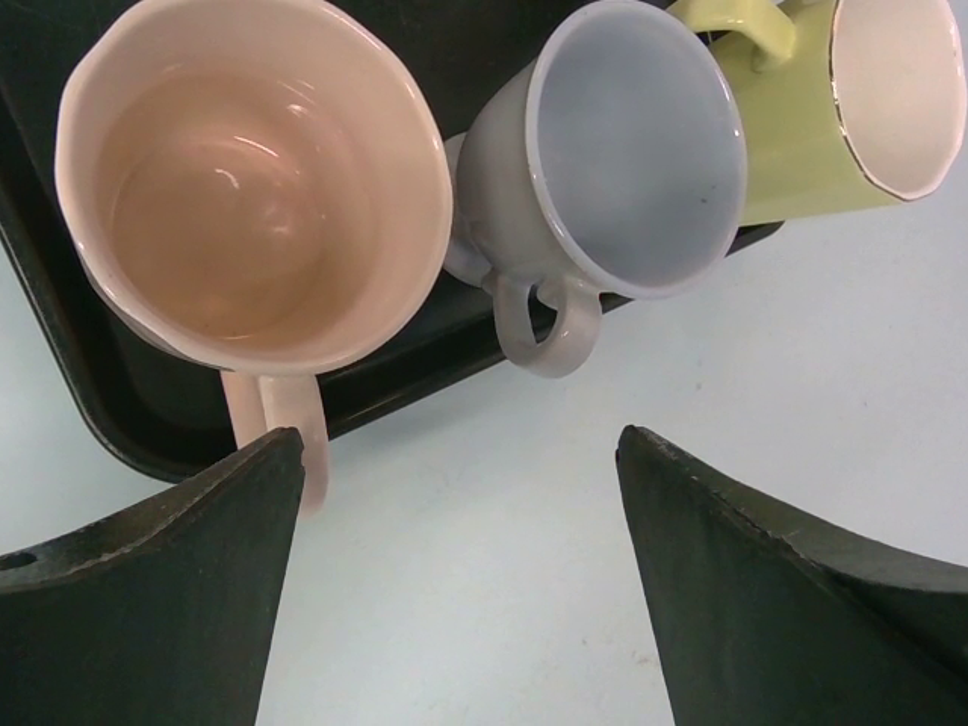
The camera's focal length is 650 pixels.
<question>Swinging the camera left or right would put the mug @ (254, 188) closer to the centre of view. Which is it?
A. right
B. left</question>
<answer>B</answer>
<question>With 12 o'clock as straight ahead, which is closer to the direction of the tray @ (0, 49) for a viewer at the camera looking where it looks: 3 o'clock or 9 o'clock?
A. 3 o'clock
B. 9 o'clock</question>
<answer>B</answer>
<question>Hit the tray @ (0, 49) from its left side, as seen in the image: would it move toward the picture's middle?
A. yes
B. no</question>
<answer>A</answer>
<question>Is the mug @ (254, 188) less or more of a hazard to an arm working on the right side of the view than to one on the left?
A. more
B. less</question>
<answer>B</answer>
